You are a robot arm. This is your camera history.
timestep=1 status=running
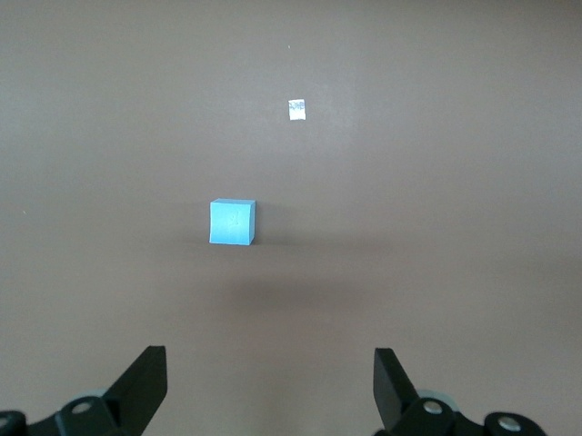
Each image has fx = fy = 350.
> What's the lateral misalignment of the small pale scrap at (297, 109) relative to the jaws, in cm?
right 1.6
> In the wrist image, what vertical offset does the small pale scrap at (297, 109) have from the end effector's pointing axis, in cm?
up 20.1
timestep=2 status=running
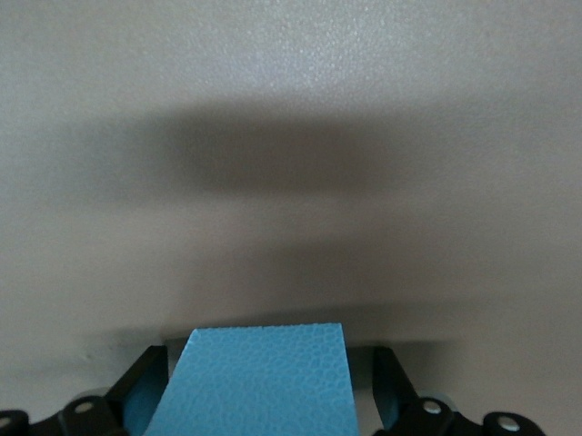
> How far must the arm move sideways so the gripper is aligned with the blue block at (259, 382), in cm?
left 0.1
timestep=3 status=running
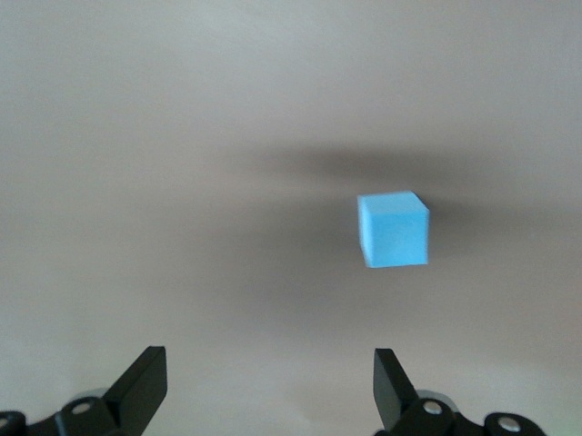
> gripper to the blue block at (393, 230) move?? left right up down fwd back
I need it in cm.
right 10.6; up 3.8; forward 18.1
